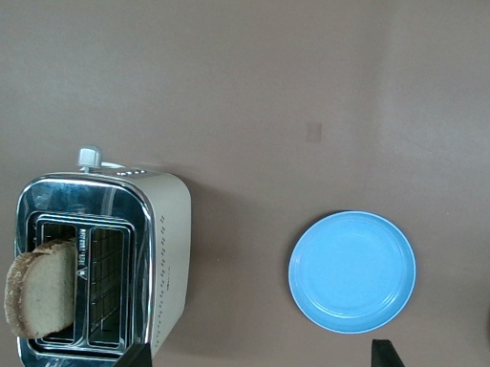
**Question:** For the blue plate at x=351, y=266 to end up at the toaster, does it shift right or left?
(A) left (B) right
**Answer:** A

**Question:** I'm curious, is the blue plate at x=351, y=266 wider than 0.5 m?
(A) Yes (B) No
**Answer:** B

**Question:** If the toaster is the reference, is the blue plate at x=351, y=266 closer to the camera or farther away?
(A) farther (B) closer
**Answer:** A

